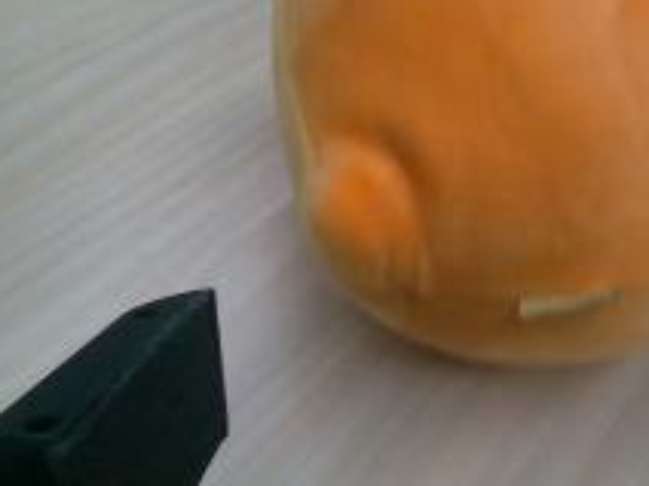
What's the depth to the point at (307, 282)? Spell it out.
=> twenty centimetres
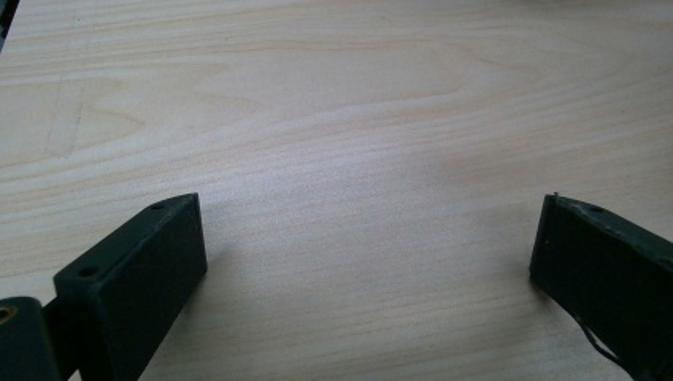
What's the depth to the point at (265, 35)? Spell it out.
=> fourteen centimetres
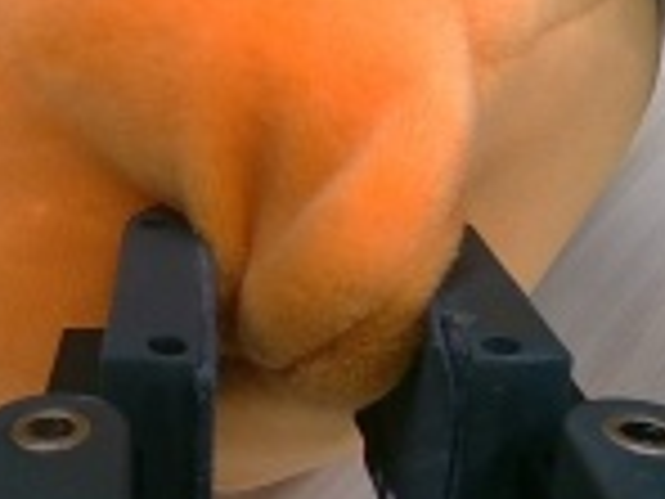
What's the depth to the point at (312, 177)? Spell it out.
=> eight centimetres
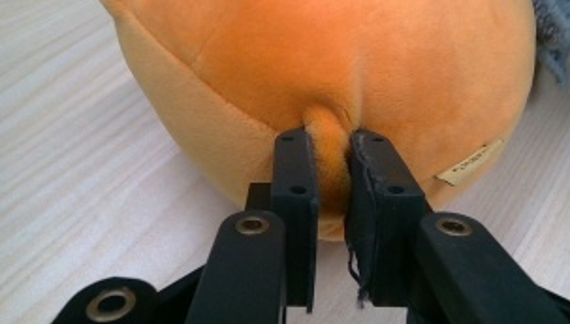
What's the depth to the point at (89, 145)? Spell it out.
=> eighteen centimetres
